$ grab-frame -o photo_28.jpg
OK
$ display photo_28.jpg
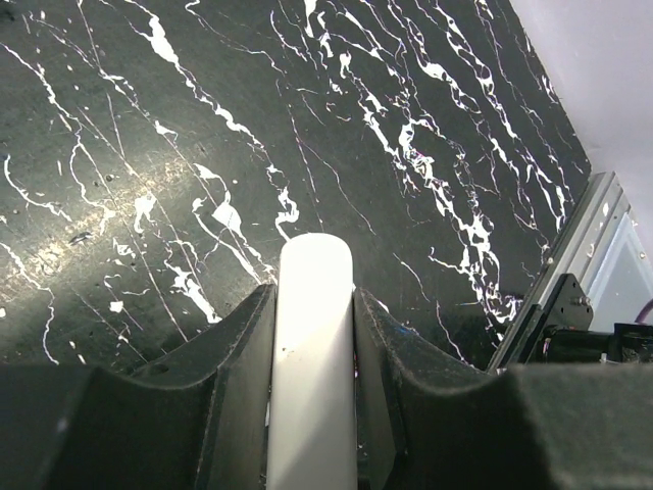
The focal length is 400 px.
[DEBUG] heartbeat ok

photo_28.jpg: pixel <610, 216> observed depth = 20.7 in
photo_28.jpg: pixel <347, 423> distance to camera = 4.9 in
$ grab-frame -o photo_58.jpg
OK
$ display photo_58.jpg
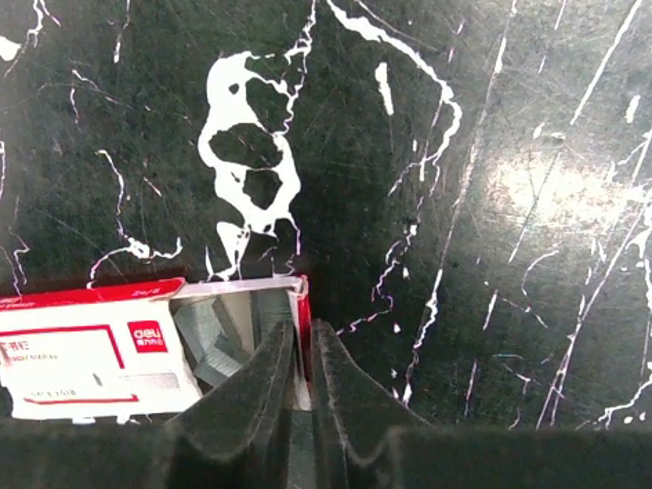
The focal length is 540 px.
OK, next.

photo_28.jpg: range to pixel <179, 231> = 9.1 in
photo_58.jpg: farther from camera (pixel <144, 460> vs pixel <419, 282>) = pixel <419, 282>
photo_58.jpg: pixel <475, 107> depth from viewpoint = 4.7 in
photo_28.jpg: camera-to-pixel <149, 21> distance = 9.1 in
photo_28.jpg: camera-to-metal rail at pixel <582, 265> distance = 18.6 in
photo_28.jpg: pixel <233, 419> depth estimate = 3.1 in
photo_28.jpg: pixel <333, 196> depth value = 11.4 in
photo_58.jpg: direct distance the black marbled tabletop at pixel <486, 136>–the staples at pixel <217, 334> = 3.4 in
